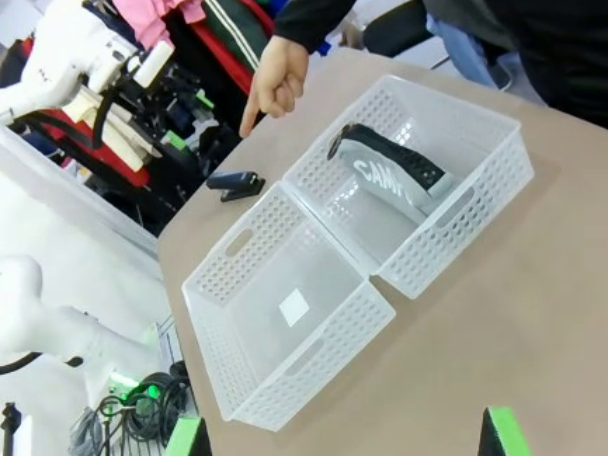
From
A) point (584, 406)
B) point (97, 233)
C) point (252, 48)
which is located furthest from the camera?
point (97, 233)

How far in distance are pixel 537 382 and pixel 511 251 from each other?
14.3 cm

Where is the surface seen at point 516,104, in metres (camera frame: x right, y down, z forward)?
(0.265, -0.162, 0.598)

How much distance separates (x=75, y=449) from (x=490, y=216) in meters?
1.113

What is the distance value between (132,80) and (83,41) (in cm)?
12.2

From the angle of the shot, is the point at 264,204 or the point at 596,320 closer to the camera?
the point at 596,320

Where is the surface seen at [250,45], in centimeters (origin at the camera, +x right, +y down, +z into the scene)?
(-21.1, -70.7, 188.8)

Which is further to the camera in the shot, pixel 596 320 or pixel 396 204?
pixel 396 204

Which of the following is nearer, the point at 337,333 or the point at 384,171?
the point at 337,333

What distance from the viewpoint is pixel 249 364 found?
0.641 meters

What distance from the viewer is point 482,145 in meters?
0.565

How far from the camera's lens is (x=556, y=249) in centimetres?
44.2

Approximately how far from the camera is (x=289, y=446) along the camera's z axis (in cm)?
51.6

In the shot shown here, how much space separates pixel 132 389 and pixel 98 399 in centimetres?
8.8

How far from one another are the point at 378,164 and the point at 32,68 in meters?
0.605

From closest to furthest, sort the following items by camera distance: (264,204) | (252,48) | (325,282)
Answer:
(325,282) → (264,204) → (252,48)

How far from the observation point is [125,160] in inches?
80.01

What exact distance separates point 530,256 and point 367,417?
0.740 feet

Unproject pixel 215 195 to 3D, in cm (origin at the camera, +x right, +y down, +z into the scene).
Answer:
(-18.2, -6.8, 103.9)

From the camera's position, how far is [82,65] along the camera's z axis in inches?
30.43

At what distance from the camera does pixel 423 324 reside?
49.9 centimetres

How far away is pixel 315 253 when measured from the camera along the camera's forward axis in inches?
27.10

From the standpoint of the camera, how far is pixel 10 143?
188.6 cm
